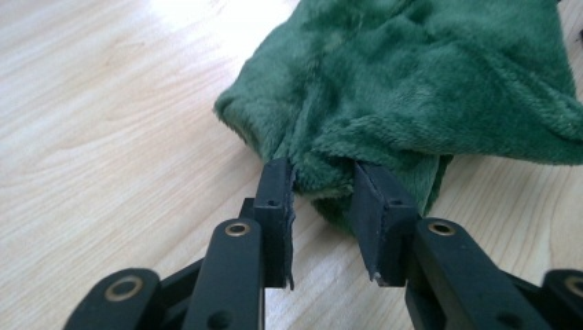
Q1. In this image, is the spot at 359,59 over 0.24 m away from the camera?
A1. no

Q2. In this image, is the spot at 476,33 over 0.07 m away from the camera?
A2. yes

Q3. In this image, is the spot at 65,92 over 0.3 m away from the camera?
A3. no

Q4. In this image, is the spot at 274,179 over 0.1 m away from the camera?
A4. no

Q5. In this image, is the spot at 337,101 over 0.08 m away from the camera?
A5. yes

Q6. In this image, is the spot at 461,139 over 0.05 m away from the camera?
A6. yes

